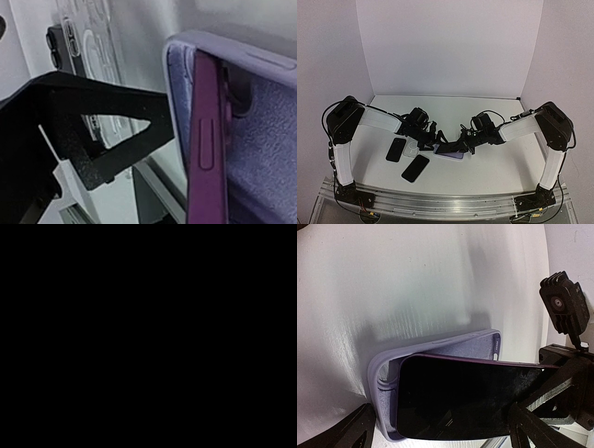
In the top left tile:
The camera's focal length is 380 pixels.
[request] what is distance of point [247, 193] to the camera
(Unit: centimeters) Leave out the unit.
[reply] 14.8
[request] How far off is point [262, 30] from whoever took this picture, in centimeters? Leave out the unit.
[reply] 11.2
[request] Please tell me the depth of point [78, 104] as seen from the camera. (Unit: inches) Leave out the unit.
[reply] 7.1
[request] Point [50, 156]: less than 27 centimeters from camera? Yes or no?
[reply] yes
